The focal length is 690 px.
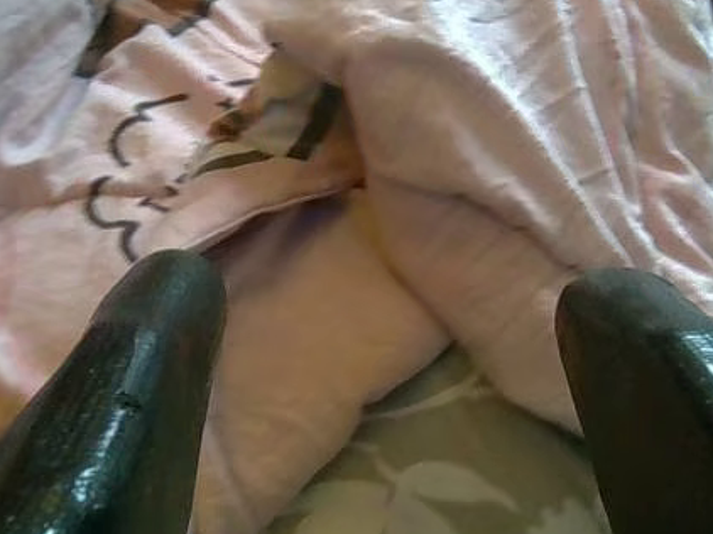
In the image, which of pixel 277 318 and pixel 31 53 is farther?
pixel 31 53

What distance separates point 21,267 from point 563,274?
8.03 inches

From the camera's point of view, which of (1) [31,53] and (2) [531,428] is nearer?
(2) [531,428]

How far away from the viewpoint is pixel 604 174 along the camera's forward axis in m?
0.254

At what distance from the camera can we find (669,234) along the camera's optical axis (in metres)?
0.267

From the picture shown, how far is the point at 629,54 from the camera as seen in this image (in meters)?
0.288

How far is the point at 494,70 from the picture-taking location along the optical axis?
23.6cm

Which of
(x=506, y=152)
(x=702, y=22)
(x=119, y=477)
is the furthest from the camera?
(x=702, y=22)

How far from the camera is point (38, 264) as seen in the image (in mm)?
263

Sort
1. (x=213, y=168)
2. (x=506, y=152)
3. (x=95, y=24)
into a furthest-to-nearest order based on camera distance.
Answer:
(x=95, y=24), (x=213, y=168), (x=506, y=152)

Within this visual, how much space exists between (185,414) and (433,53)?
17.5 cm

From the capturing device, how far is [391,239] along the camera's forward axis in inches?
9.56

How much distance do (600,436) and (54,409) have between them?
0.067 metres

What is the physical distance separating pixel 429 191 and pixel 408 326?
0.048 m

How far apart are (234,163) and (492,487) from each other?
6.09 inches

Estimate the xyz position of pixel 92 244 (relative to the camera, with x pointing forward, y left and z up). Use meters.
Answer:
(0.267, 0.106, 0.009)

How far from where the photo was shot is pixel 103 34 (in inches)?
14.19

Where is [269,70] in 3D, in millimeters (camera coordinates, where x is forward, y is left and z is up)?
(274, 36, 80)

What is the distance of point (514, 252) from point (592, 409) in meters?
0.141

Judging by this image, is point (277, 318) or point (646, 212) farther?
point (646, 212)

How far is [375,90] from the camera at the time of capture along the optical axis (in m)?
0.225

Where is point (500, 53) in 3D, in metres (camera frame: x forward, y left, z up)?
(0.251, -0.053, 0.079)

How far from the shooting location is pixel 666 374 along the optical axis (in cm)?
7.1
